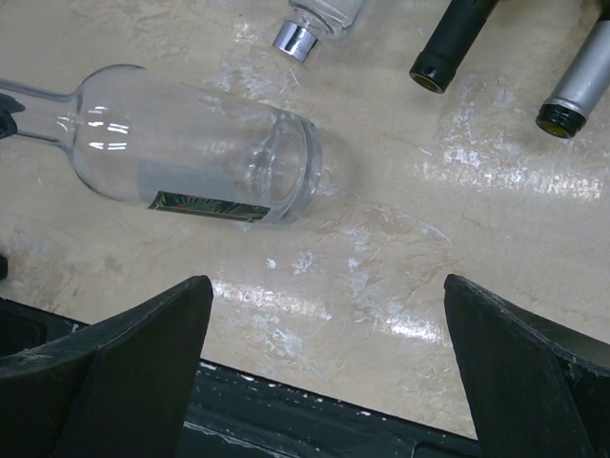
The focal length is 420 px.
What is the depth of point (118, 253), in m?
0.435
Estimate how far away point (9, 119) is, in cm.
22.0
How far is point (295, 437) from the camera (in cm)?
37.9
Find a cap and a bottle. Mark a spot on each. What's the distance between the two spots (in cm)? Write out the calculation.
Cap: pixel (294, 42), depth ≈ 29.8 cm
Bottle: pixel (182, 148), depth ≈ 26.1 cm
Offset in the image plane ≈ 10.8 cm
Depth offset = 29.8 - 26.1 = 3.7 cm
Straight-line distance = √(offset in the image plane² + depth offset²) = √(10.8² + 3.7²) = 11.4 cm
